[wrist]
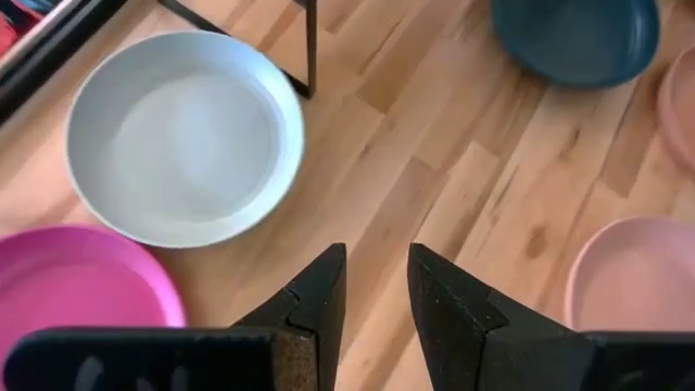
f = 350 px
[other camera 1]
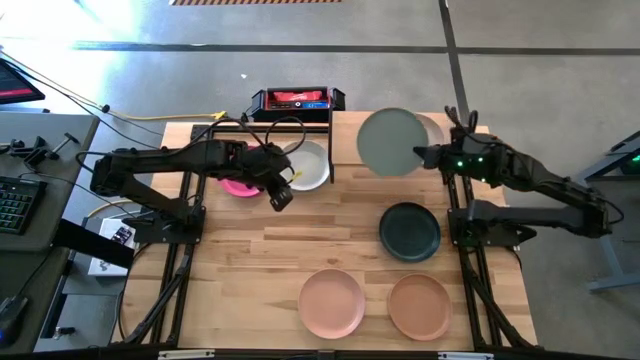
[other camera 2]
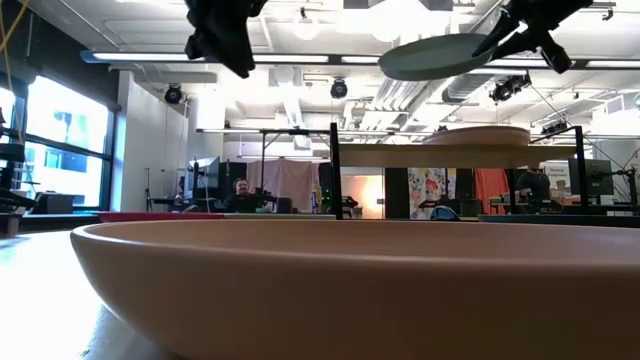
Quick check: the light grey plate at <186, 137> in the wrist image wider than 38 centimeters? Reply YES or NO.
NO.

